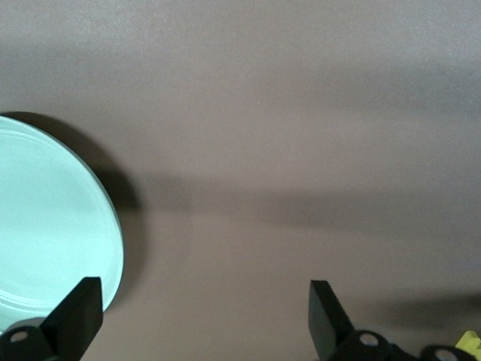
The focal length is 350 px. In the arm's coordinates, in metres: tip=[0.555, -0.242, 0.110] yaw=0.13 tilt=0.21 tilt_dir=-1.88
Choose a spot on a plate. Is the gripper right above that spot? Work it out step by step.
Plate: at (27, 224)
Spot straight below the gripper: (229, 201)
Error right in the picture ≈ -0.173 m
Error up in the picture ≈ -0.023 m
Picture right, in the arm's axes = (cos(yaw), sin(yaw)) = (cos(0.13), sin(0.13)) = (0.992, 0.130)
Picture up, in the arm's axes = (-sin(yaw), cos(yaw)) = (-0.130, 0.992)
Move = error right · picture right + error up · picture up = -0.173 · (0.992, 0.130) + (-0.023) · (-0.130, 0.992) = (-0.169, -0.045) m
Target = tip + move = (0.555, -0.242) + (-0.169, -0.045) = (0.386, -0.287) m
Length of the move = √((-0.169)² + (-0.045)²) = 0.175 m
Lined up (within 0.02 m)? 0.175 ≥ 0.02, so no
